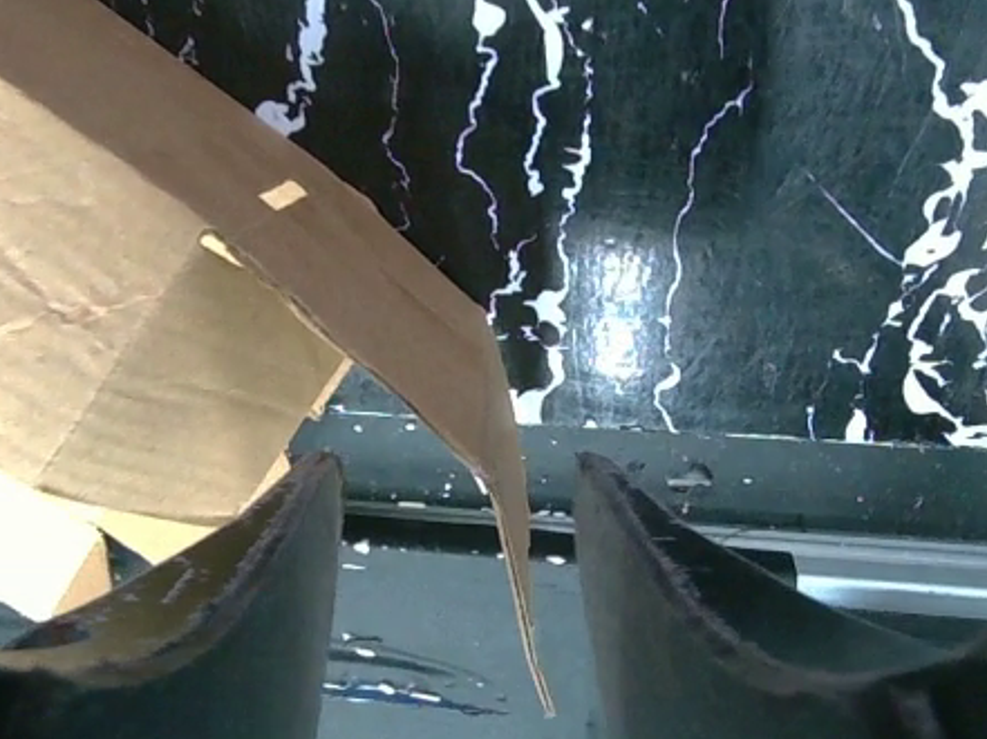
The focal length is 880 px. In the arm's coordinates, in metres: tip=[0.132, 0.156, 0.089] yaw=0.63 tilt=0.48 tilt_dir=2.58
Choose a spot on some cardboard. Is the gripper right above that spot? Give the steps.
Cardboard: pixel (3, 191)
Going straight down, the gripper lands at: (525, 313)
Error right in the picture: about -0.063 m
Error up in the picture: about 0.052 m
Picture right, in the arm's axes = (cos(yaw), sin(yaw)) = (cos(0.63), sin(0.63)) = (0.808, 0.589)
Picture up, in the arm's axes = (-sin(yaw), cos(yaw)) = (-0.589, 0.808)
Move = error right * picture right + error up * picture up = -0.063 * (0.808, 0.589) + 0.052 * (-0.589, 0.808) = (-0.082, 0.005) m
Goal = tip + move = (0.132, 0.156) + (-0.082, 0.005) = (0.050, 0.161) m
Distance to move = sqrt((-0.082)^2 + 0.005^2) = 0.082 m
Lined up (within 0.02 m)? 0.082 >= 0.02, so no
